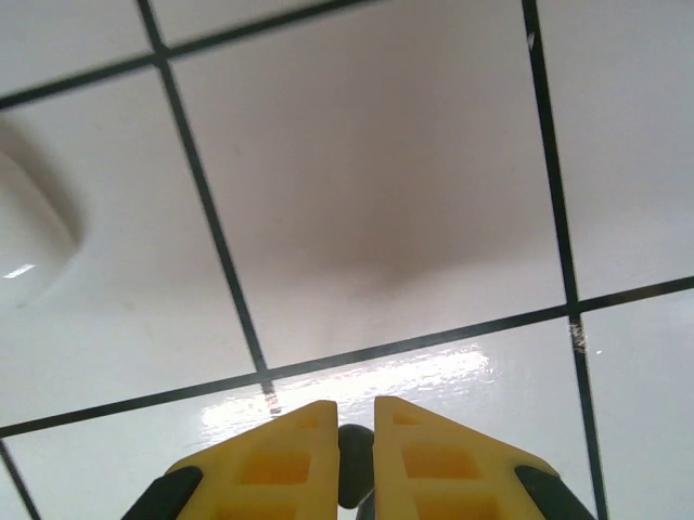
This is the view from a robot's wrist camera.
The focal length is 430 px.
### Determine the additional camera distance of the spot at (54, 311) over the black earbud @ (352, 477). Give it in centimeters. Just the number.
3.9

### Please tell me the depth of the spot at (188, 87) as seen from the camera. Give it in centimeters. Just the number.
12.0

### What's the depth to the spot at (81, 113)? Give it in centimeters. Just the number.
12.2

### Say the depth of the spot at (534, 264). Give it in centimeters. Just the number.
12.8

### What depth would a depth sensor at the camera report for the spot at (56, 115)? Give it in centimeters. Just the number.
12.3

### How much distance separates the camera from the spot at (392, 347)? Give it in centimeters. Just the number.
13.6

### What's the range from the camera to the spot at (652, 319)? Give it in centimeters. Just the number.
13.1

### What's the length of the vector from the black earbud @ (352, 477) to the spot at (534, 264)? Give it in centimeters. Just the number.
7.9

